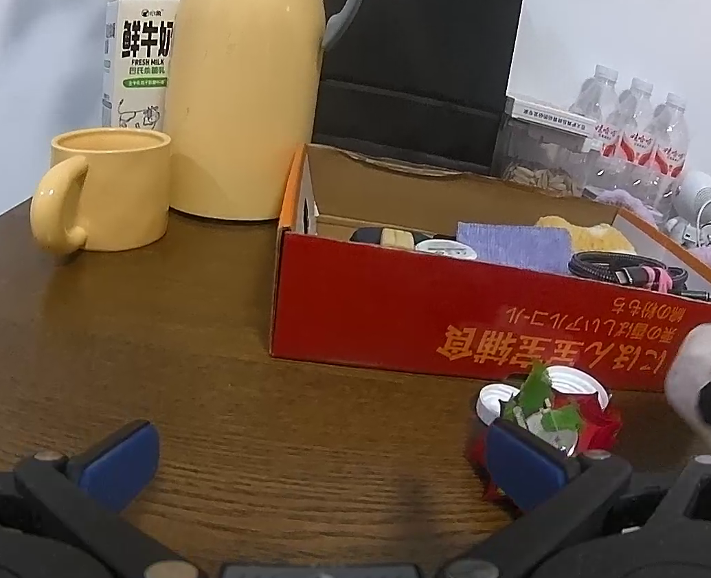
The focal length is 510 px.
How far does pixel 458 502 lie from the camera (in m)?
0.19

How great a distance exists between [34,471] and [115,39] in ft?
1.60

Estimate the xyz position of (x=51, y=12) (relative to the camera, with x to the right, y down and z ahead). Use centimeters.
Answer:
(-43.3, -40.6, 56.9)

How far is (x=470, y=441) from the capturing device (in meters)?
0.23

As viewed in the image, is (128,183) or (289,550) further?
(128,183)

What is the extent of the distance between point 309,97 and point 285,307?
254mm

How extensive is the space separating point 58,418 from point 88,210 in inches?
7.20

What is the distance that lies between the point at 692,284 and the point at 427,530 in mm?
317

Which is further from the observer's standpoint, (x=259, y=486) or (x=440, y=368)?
(x=440, y=368)

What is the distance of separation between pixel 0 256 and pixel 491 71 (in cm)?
50.4

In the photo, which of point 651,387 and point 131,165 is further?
point 131,165

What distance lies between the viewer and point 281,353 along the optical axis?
263 mm

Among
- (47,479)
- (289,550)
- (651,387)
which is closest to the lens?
(47,479)

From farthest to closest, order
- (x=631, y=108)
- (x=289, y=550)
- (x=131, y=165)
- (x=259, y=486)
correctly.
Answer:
1. (x=631, y=108)
2. (x=131, y=165)
3. (x=259, y=486)
4. (x=289, y=550)

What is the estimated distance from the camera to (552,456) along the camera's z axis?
0.10 m

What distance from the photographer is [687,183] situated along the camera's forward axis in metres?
0.63

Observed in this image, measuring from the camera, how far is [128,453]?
4.47 inches

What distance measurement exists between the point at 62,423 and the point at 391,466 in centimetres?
14.3

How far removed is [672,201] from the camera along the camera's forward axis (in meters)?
0.65

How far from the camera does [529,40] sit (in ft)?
1.98

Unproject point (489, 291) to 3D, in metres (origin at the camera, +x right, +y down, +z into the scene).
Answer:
(0.066, 0.001, 0.249)

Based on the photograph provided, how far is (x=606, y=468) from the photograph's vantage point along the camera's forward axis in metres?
0.09

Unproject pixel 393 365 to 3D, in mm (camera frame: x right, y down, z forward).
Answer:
(20, 41, 269)
